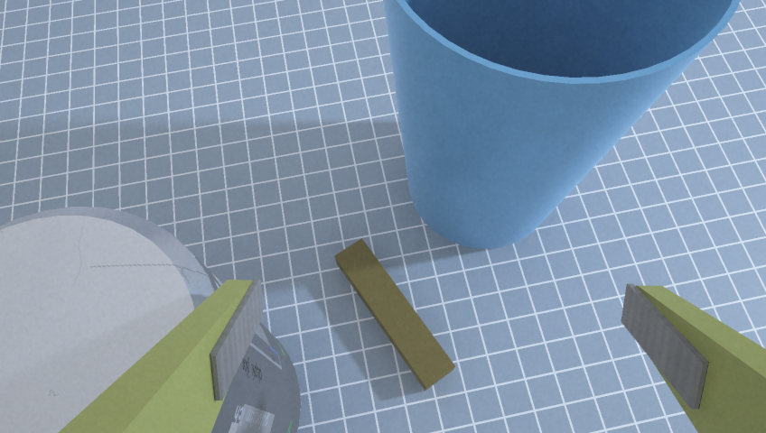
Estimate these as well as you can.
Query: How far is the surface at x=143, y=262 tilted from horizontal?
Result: 0 degrees
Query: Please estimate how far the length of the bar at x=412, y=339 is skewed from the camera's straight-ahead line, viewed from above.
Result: 32 degrees
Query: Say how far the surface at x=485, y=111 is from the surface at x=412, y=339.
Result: 11 cm
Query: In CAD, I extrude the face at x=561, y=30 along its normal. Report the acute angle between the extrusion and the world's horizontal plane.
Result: 5 degrees
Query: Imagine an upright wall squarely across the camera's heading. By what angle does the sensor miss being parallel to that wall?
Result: 66 degrees
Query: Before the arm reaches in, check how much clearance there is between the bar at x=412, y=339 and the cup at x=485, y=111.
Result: 3 cm
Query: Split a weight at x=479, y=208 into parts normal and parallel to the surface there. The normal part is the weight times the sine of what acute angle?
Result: 5 degrees
